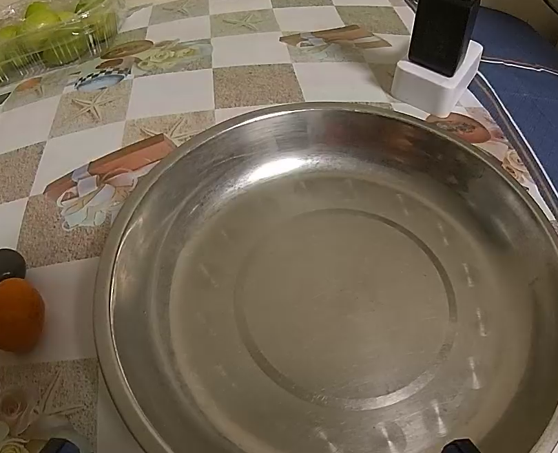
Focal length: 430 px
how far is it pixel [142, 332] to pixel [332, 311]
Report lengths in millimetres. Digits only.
92
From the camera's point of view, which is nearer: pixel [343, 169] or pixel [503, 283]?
pixel [503, 283]
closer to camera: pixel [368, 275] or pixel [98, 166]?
pixel [368, 275]
